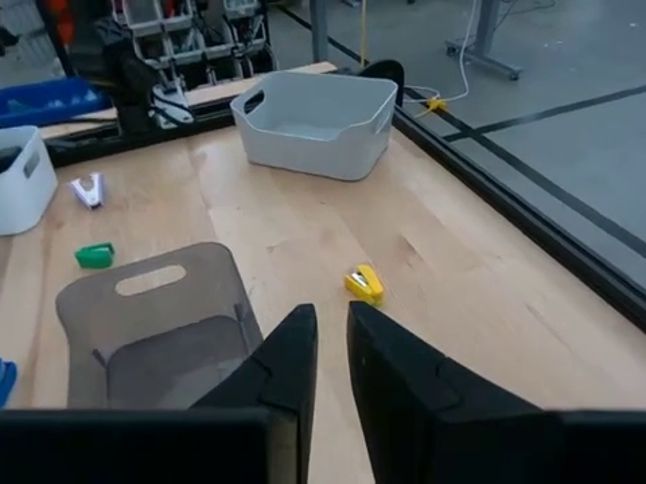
The smoky bin at <158, 323> has a depth from the camera of 0.37 metres.
Between point <575, 162> and point <526, 61>, the more distant from the lens is point <526, 61>.
In the comparison between point <456, 101> and point <159, 235>, the closer to the camera is point <159, 235>.
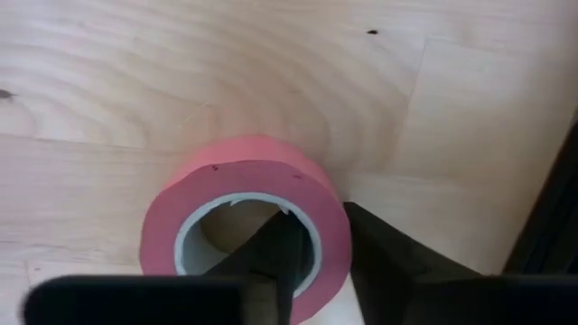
The pinkish-red tape roll at <244, 221> has a depth from the camera of 0.10 metres.
In the comparison between point <240, 180> and point <548, 113>, the closer to the camera is point <240, 180>.
